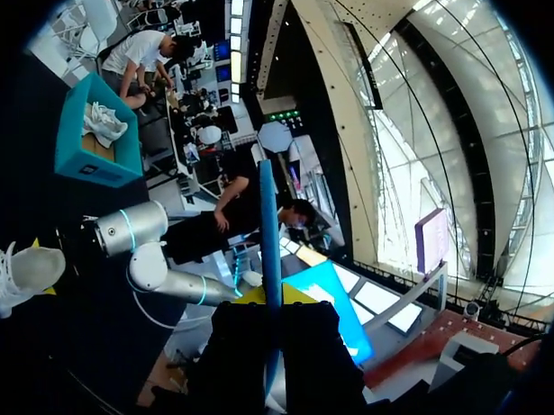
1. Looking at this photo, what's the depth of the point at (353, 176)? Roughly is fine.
5.42 m
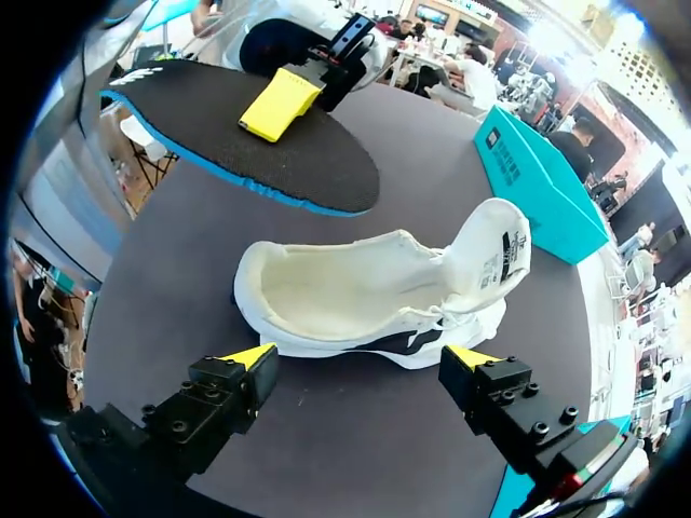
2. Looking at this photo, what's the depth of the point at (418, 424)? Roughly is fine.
0.20 m
